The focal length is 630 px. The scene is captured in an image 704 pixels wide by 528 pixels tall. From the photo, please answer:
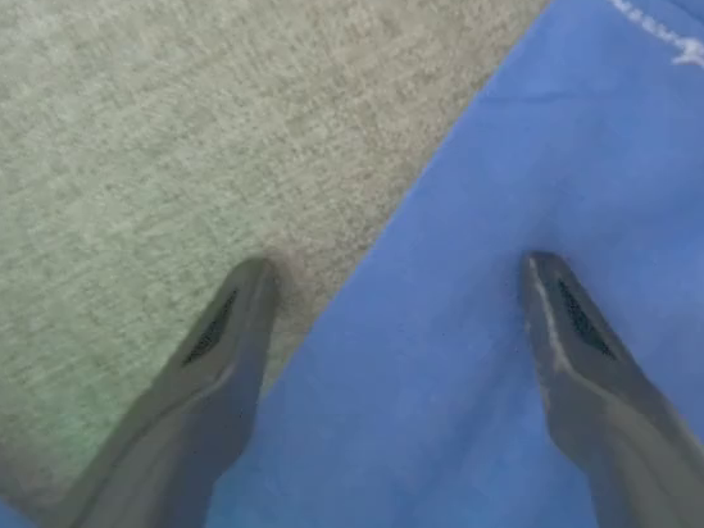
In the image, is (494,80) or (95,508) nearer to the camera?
(95,508)

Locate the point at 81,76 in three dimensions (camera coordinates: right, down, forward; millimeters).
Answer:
(-44, -30, 104)

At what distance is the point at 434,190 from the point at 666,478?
5.0 centimetres

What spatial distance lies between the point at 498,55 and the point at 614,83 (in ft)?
0.061

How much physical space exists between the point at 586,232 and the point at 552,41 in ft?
0.100

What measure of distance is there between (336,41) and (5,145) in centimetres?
5.6

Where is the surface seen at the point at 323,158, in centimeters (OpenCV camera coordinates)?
(-0.5, -1.6, 9.9)

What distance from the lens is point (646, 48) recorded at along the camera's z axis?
91 mm

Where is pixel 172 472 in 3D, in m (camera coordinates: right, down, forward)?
(-0.018, 0.021, 0.071)

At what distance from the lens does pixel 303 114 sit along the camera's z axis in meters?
0.099

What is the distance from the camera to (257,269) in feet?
0.313

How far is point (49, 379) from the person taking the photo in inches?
4.32

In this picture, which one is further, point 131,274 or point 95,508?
point 131,274

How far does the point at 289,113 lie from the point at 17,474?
7.3cm

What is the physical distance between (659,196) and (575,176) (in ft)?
0.047

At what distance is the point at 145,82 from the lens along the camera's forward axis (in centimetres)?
10.2

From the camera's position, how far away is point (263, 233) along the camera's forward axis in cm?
10.2

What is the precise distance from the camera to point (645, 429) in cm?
6.9

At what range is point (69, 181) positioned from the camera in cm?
10.6

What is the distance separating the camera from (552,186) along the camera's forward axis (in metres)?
0.094

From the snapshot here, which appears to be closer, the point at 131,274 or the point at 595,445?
the point at 595,445
